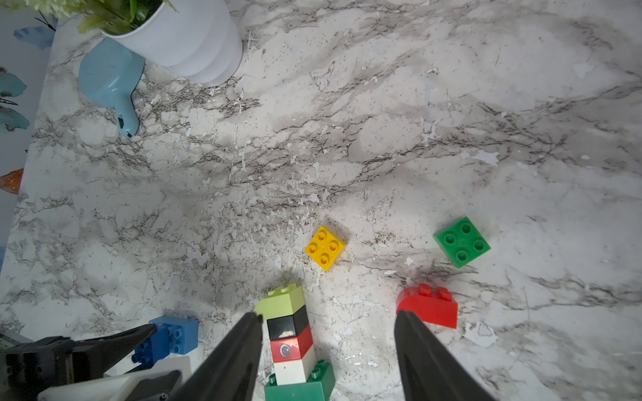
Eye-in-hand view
1. What horizontal-and-vertical displacement aligns the gripper with the long green brick at (x=301, y=387), in cm? Answer in a sentence.
Aligning the claw with the long green brick at (x=301, y=387) in the gripper's own frame takes 2.1 cm left and 15.5 cm down.
2. Please say distance from gripper finger tip until the yellow brick at (x=325, y=247). (Unit: cm) Answer in a sentence.
From the fingertips, the distance to the yellow brick at (x=325, y=247) comes to 14.1 cm.
3. Which of the red rounded brick at (x=429, y=306) or the green square brick at (x=462, y=242) is nearest the gripper's fingertips? Answer in a sentence.
Of the red rounded brick at (x=429, y=306) and the green square brick at (x=462, y=242), the one closer to the gripper's fingertips is the red rounded brick.
4. Tell me the distance from the camera to the long green brick at (x=301, y=387). (Unit: cm) Answer in a sentence.
From the lens, the long green brick at (x=301, y=387) is about 21.2 cm away.
